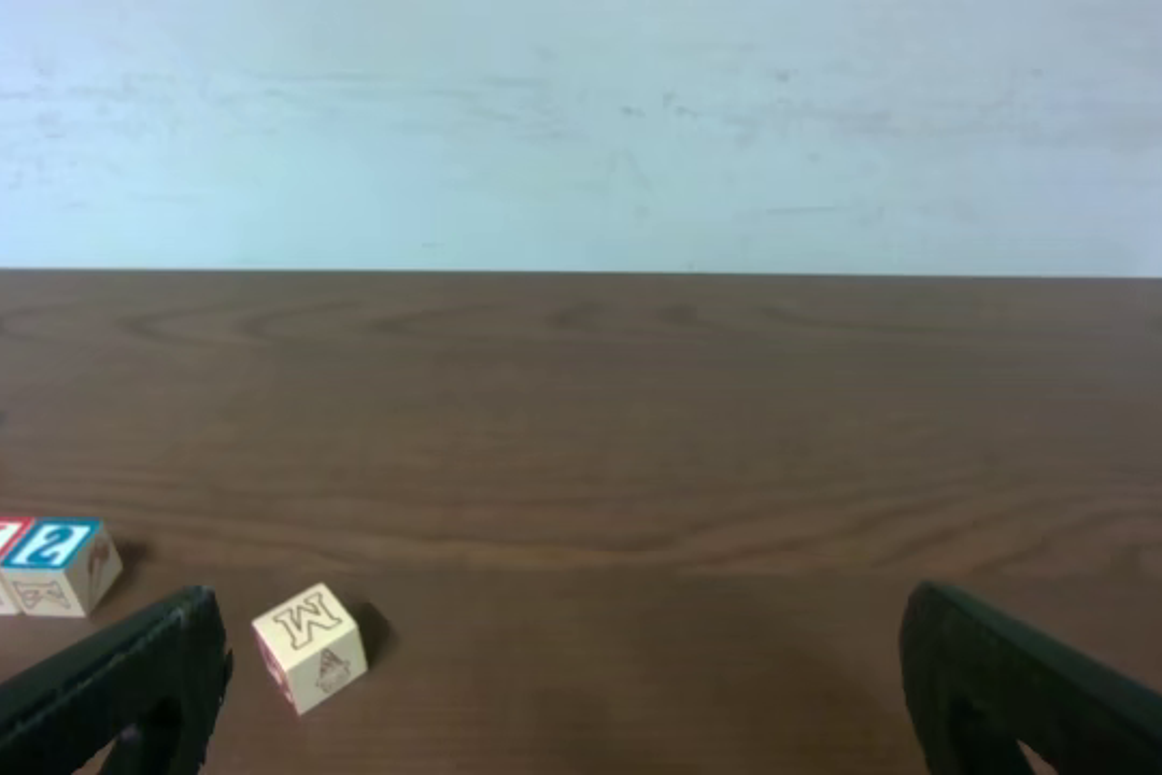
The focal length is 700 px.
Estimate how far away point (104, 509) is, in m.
0.355
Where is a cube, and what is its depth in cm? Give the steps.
Location: (308, 638)
Edges: (285, 603), (338, 689)
Size in the image = √((338 − 285)² + (689 − 603)²) = 101 px
Real size ≈ 3.9 cm
Distance = focal length × real size ÷ size in the image = 700 × 3.9 ÷ 101 = 27.0 cm
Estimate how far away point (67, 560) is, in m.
0.287
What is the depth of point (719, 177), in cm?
59.5
